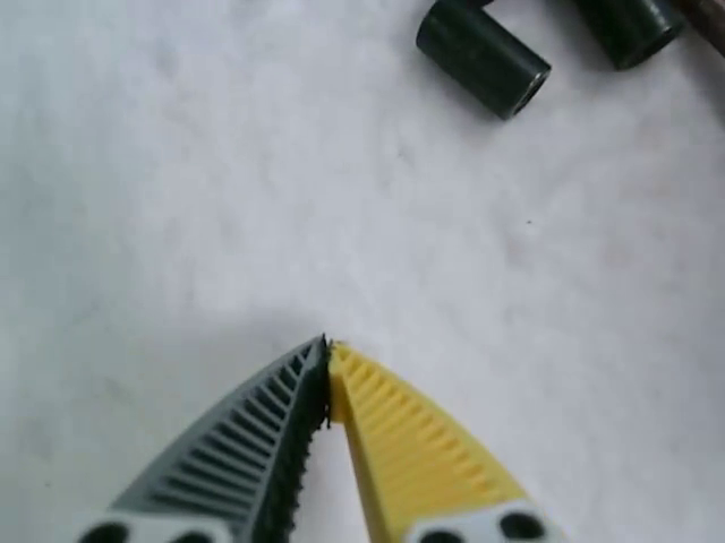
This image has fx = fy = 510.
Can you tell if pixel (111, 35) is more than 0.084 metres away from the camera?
yes

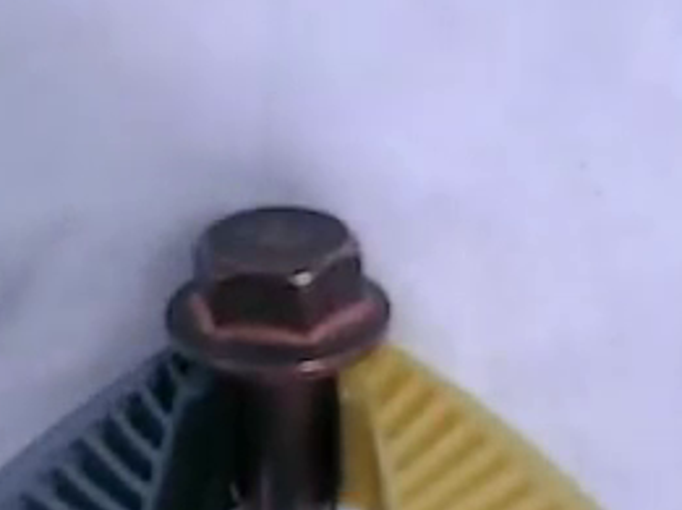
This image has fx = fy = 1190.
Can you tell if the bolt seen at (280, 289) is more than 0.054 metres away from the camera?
yes

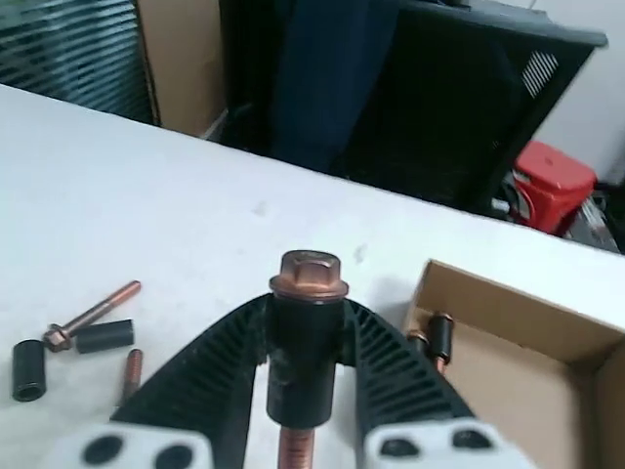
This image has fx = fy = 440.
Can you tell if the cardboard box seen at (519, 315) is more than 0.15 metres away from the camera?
yes

